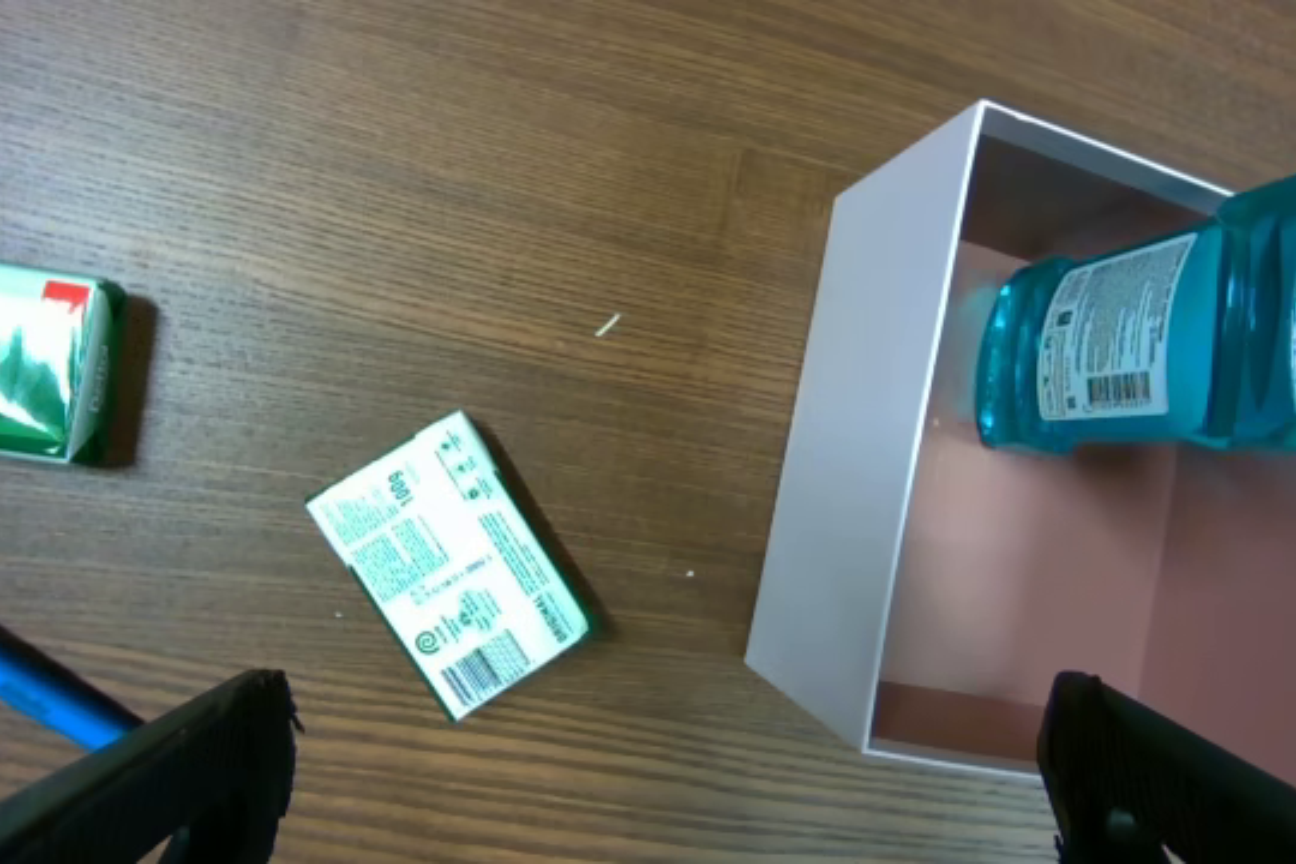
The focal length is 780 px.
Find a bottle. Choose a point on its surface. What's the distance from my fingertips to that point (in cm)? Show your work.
Where the fingertips would meet: pixel (663, 709), depth ≈ 9.5 cm
Bottle: pixel (1206, 337), depth ≈ 22.3 cm
Ahead = object depth − fingertip depth = 22.3 − 9.5 = 12.8 cm
Right of the fingertips ≈ 15.6 cm
Down from the fingertips ≈ -6.2 cm
Distance = √(ahead² + right² + down²) = √(12.8² + 15.6² + (-6.2)²) = 21.1 cm
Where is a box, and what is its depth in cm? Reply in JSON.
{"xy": [1167, 567], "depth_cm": 34.6}
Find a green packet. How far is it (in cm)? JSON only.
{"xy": [10, 327], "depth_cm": 22.0}
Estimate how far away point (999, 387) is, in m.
0.312
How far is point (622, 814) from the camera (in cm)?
28.7
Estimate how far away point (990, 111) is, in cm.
22.7
